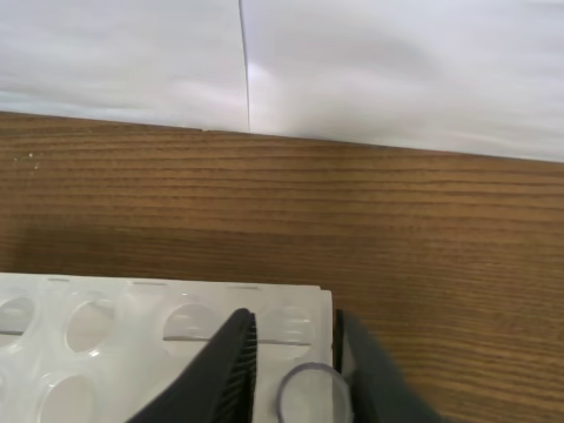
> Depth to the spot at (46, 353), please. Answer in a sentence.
It's about 118 mm away.
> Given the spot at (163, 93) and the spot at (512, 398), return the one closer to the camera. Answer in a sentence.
The spot at (512, 398) is closest.
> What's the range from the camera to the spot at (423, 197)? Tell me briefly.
Depth: 255 mm.
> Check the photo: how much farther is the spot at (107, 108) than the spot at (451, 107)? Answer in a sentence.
The spot at (107, 108) is farther by 37 mm.
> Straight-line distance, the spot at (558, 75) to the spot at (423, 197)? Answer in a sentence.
That's roughly 101 mm.
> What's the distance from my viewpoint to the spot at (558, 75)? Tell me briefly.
212 mm, roughly.
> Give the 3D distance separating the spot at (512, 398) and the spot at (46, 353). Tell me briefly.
~213 mm
